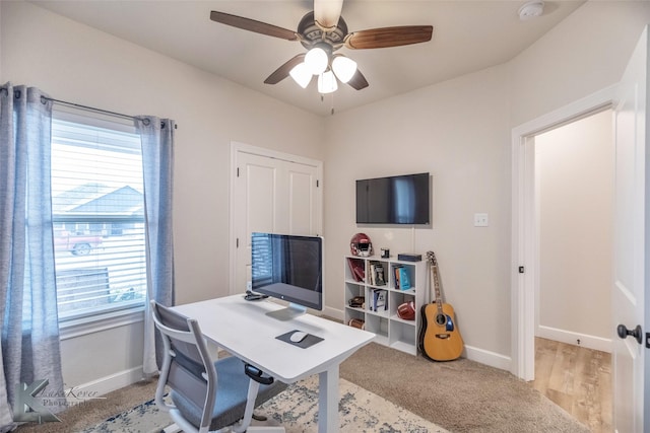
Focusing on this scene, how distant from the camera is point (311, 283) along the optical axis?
1.65 metres

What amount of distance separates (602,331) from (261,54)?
410 centimetres

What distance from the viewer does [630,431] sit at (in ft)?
3.93

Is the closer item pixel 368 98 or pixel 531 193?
pixel 531 193

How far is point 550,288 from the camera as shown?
321 cm

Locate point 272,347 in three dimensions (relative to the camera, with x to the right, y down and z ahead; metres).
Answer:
(-0.24, 0.60, 1.35)

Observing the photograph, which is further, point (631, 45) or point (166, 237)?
point (166, 237)

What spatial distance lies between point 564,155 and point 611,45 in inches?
73.4

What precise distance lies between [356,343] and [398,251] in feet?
6.33

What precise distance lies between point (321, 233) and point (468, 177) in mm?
1914

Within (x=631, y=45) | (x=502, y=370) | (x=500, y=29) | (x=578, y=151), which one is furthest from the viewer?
(x=578, y=151)

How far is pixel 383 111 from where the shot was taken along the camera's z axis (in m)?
3.35

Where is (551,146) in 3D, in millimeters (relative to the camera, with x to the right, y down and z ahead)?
(2458, -759, 3199)

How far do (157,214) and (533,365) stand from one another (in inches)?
128

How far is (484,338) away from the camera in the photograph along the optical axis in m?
2.64

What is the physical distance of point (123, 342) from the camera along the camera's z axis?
88.2 inches

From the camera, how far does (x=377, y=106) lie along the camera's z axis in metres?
3.40

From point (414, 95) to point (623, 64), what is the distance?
173 cm

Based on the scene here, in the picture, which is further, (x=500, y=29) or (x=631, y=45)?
(x=500, y=29)

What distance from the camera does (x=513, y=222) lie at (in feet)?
7.86

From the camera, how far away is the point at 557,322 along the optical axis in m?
3.17

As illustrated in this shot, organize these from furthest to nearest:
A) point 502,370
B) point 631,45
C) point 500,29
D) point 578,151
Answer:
point 578,151
point 502,370
point 500,29
point 631,45

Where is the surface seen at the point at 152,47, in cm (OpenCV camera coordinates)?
(-136, -134, 233)
